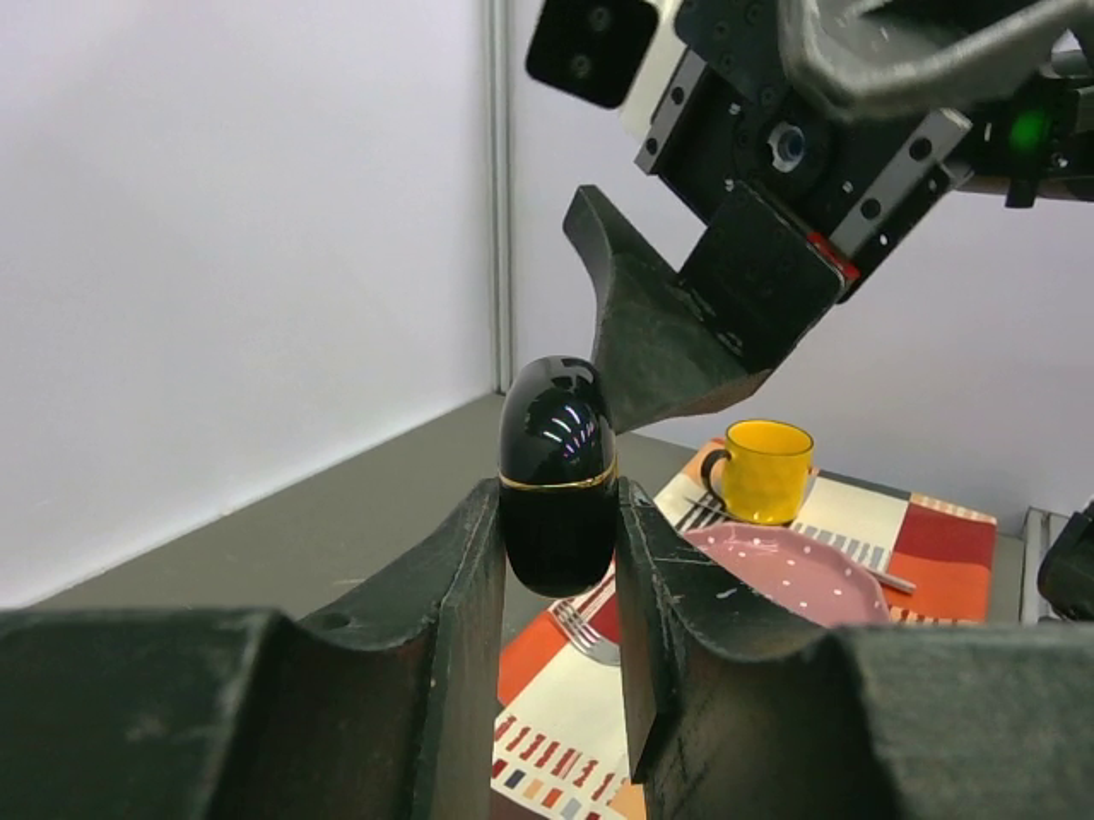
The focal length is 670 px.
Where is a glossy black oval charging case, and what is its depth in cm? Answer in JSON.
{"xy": [556, 462], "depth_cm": 11.8}
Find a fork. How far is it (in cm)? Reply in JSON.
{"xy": [583, 636], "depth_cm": 53.4}
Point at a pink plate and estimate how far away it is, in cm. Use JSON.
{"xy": [804, 573], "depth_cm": 60.4}
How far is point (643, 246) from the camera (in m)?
0.235
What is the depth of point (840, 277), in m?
0.194
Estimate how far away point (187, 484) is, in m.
0.692
